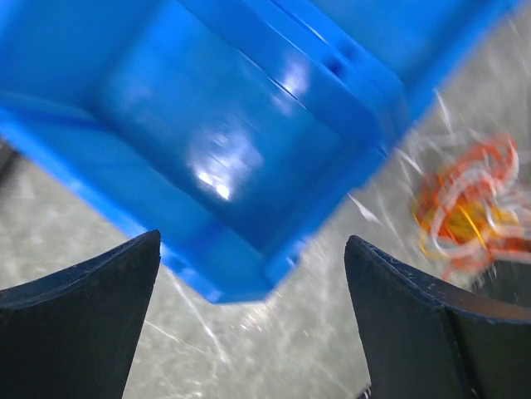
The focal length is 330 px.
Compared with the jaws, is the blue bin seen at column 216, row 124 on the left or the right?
For the blue bin seen at column 216, row 124, it's left.
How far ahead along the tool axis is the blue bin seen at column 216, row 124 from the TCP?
About 15.3 centimetres along the axis.
